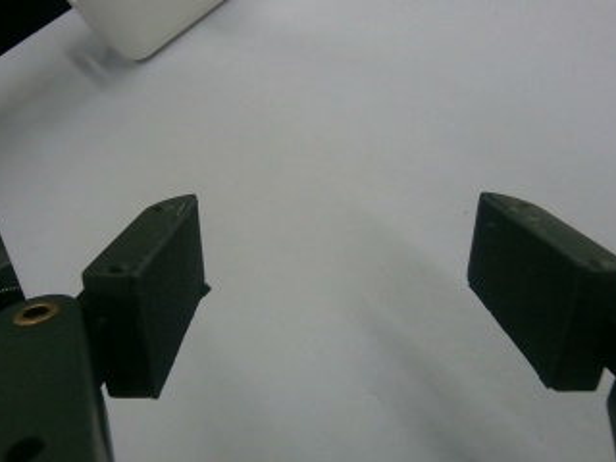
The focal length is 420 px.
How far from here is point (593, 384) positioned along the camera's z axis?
0.261 feet

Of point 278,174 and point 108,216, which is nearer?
point 278,174

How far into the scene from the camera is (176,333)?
87mm

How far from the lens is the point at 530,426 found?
131 mm

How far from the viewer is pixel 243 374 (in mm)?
173

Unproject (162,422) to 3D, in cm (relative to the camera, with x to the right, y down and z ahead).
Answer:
(-6.0, 8.0, 17.3)

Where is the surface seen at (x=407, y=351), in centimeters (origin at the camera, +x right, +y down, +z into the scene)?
(3.7, 4.5, 15.7)

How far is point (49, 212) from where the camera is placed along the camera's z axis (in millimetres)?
284

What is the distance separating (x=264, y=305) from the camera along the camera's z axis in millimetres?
189

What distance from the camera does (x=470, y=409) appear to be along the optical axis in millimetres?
139

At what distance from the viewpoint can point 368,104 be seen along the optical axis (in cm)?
24.2

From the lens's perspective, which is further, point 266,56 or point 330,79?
point 266,56

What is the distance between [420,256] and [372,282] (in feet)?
0.075

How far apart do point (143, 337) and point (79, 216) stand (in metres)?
0.232

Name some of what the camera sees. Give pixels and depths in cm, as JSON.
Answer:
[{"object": "bin", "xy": [145, 24], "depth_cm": 33.8}]

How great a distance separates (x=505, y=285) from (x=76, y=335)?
8.6 cm

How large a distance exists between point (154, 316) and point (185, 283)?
0.056ft

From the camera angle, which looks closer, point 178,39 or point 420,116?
point 420,116
